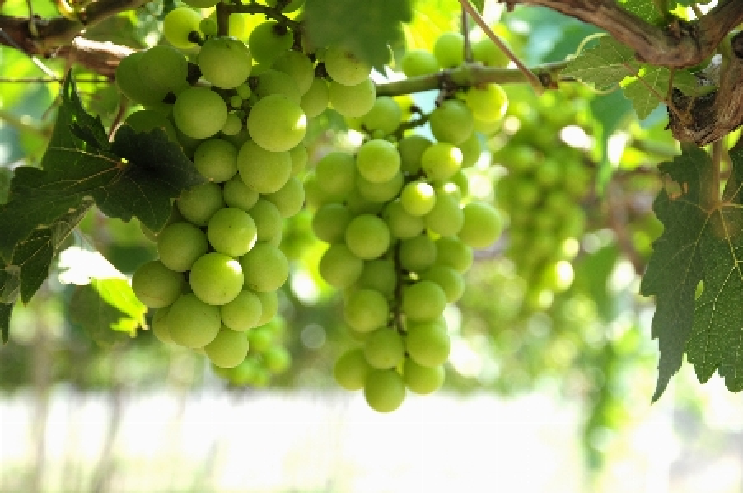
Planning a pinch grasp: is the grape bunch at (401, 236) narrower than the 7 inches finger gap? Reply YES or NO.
YES
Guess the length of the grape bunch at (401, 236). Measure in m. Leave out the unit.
0.157
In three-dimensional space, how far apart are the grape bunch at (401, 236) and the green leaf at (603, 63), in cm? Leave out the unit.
14.3
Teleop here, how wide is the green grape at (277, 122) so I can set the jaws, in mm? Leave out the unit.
21
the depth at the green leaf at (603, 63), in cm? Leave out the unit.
50.2
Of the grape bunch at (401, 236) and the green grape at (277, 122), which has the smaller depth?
green grape
